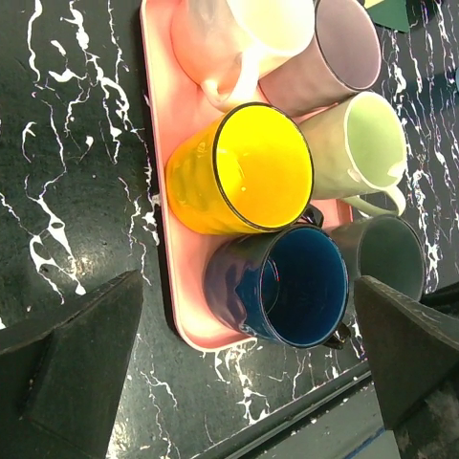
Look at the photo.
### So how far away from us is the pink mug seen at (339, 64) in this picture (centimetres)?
30.9 cm.

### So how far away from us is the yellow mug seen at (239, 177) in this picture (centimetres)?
33.0 cm.

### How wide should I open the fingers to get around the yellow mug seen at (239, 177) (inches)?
4.4 in.

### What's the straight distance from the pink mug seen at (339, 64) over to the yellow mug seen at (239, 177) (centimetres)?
12.6 cm.

